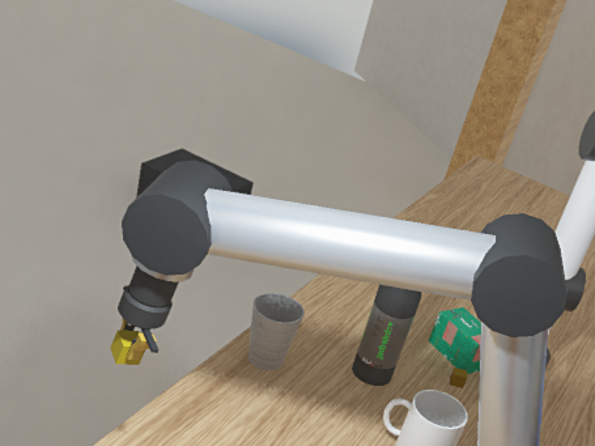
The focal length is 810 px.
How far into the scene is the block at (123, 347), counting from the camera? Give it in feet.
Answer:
3.5 ft
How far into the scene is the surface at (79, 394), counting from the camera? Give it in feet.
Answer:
8.4 ft
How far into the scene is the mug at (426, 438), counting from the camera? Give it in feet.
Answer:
4.0 ft
